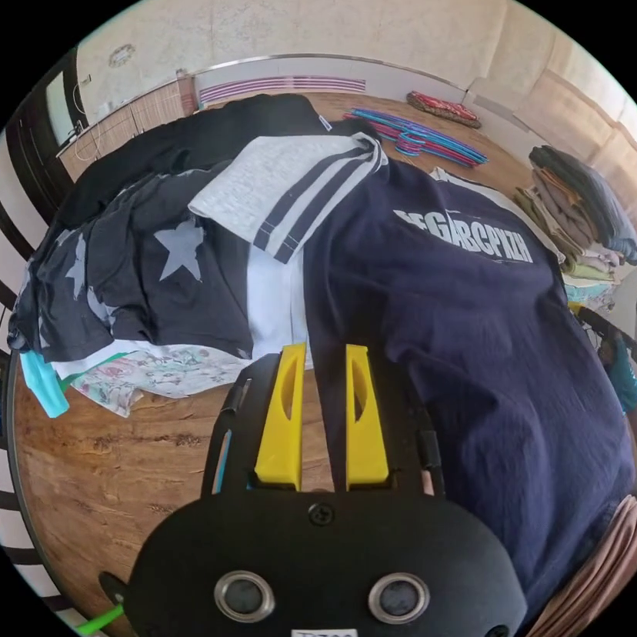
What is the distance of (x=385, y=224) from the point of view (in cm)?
21.6

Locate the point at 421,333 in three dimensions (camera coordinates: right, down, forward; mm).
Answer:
(88, 11, 173)

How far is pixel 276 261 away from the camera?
0.19 meters

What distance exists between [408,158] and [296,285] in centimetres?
55.3

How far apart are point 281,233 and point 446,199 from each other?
0.37 metres

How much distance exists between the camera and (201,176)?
222 millimetres

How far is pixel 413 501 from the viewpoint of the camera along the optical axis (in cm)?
4.1

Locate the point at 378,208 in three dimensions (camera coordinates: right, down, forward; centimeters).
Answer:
(6.6, -12.7, 22.6)

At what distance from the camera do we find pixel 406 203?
30.5 cm

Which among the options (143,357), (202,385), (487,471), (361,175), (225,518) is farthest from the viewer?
(202,385)

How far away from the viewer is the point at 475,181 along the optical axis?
0.45m

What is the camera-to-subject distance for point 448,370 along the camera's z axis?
15.7cm

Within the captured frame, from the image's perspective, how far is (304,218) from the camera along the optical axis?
17.4 cm

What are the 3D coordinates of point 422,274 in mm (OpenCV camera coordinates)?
(104, -47, 202)

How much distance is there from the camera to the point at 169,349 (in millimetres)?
250

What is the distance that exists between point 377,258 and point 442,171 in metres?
0.48

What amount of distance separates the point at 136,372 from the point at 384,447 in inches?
17.86

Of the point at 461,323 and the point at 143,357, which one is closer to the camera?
the point at 461,323

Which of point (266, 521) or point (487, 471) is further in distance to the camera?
point (487, 471)

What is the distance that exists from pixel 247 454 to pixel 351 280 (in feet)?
0.52

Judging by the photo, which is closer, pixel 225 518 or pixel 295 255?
pixel 225 518

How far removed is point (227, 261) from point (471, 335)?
0.800ft

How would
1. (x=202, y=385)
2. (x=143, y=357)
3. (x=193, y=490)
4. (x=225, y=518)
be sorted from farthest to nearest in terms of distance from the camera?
(x=193, y=490) > (x=202, y=385) > (x=143, y=357) > (x=225, y=518)
